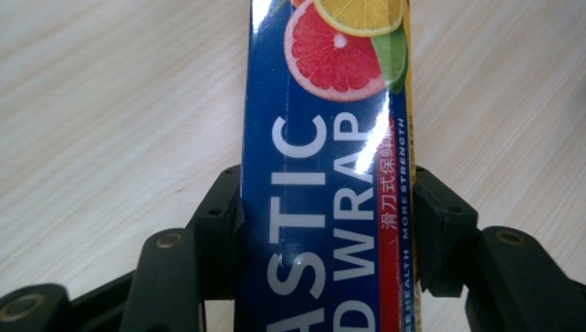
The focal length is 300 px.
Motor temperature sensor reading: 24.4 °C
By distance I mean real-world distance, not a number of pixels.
- The spot at pixel (315,69) to the spot at pixel (277,18), how far?
- My estimate is 2.1 centimetres.
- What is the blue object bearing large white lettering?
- A box of plastic wrap
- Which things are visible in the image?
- Plastic wrap box, black gripper, wood-grain surface
- which is nearer, the box located at (325,172) or the spot at pixel (534,157)
- I'd say the box located at (325,172).
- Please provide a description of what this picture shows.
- A black robotic gripper holds a blue box of plastic food wrap, decorated with citrus fruit, above a light wood-grain surface.
- How far away from the viewer does the spot at pixel (277,18) sit?
- About 9.1 centimetres.
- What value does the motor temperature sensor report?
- The motor temperature sensor reports 24.4 °C.
